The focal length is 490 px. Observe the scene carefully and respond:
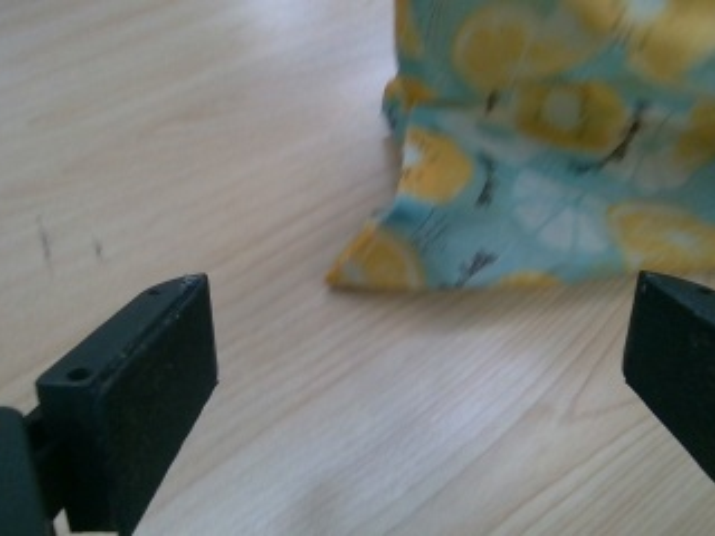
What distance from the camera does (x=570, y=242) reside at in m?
0.185

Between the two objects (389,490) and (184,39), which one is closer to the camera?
(389,490)

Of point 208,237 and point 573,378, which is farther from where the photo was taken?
point 208,237

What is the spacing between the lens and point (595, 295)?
0.185 m

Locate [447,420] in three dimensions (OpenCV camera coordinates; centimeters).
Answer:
(3.1, 5.2, 16.3)

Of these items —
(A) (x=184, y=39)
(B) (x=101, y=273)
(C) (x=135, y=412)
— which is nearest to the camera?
(C) (x=135, y=412)

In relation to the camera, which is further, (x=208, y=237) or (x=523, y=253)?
(x=208, y=237)

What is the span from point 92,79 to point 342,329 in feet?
0.784

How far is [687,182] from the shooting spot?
19.2 centimetres

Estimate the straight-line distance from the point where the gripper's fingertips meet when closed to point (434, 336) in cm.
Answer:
7.3

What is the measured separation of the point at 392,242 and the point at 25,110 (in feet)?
0.814

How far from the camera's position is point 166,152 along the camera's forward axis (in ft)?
0.833

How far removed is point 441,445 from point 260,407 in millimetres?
64

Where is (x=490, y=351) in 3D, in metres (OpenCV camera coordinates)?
(0.048, 0.031, 0.176)

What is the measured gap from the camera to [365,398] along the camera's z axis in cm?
17.0

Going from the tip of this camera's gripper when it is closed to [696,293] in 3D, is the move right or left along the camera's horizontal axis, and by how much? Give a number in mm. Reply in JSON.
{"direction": "right", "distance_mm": 47}

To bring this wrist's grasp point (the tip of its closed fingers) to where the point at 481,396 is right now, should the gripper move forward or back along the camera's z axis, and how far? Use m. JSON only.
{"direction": "forward", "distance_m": 0.054}

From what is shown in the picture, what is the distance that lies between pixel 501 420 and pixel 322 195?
125 mm

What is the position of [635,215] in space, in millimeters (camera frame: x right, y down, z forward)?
(112, -21, 193)

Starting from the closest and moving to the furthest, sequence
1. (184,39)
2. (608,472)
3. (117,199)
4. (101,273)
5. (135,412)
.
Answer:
(135,412) < (608,472) < (101,273) < (117,199) < (184,39)

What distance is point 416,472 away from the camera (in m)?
0.155

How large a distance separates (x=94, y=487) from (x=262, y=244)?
0.507 feet

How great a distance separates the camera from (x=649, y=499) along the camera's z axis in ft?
0.479

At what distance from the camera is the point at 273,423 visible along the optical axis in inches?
6.60

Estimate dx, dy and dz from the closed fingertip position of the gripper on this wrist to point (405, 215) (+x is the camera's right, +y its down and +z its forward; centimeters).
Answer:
(0.5, -2.6, 6.0)

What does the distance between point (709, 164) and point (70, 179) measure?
0.292 metres

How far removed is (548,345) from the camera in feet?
0.576
